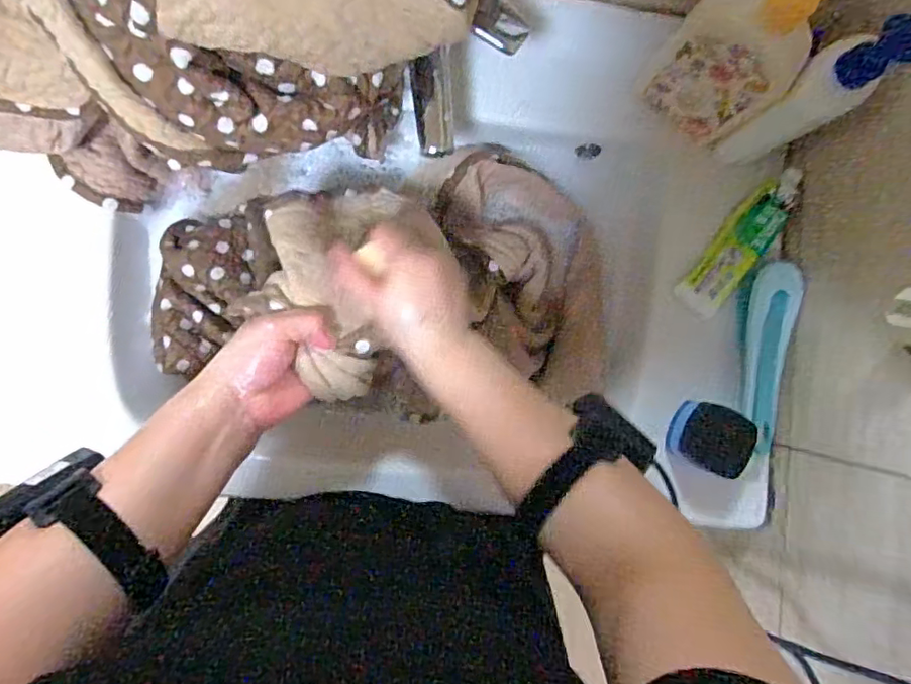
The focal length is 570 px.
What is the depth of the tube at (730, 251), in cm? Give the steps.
Opposite edges: (802, 173), (686, 305)
Physical size: about 17.9 cm
Apparent size = sqrt((802 - 686)^2 + (305 - 173)^2) = 176 px
Distance = focal length * physical size / apparent size = 570 * 17.9 / 176 = 58.0 cm
